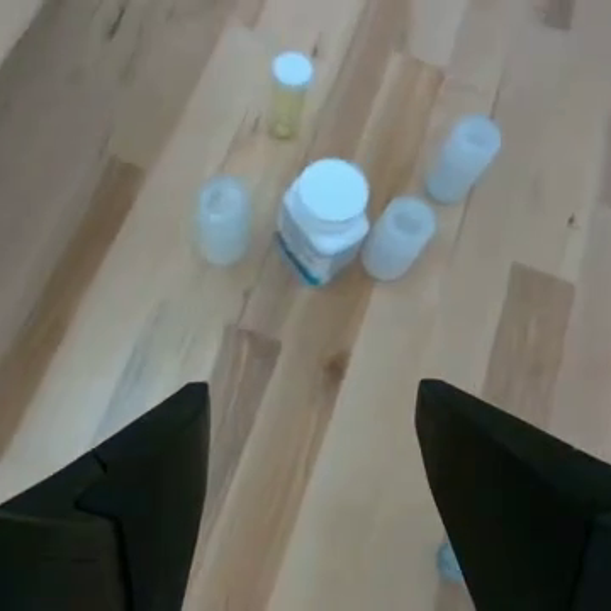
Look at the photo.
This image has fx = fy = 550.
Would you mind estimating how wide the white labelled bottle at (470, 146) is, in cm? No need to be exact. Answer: 3cm
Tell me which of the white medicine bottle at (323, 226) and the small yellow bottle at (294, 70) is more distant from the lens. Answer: The small yellow bottle
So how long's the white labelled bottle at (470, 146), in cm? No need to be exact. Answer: 6cm
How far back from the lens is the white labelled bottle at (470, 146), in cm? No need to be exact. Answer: 35cm
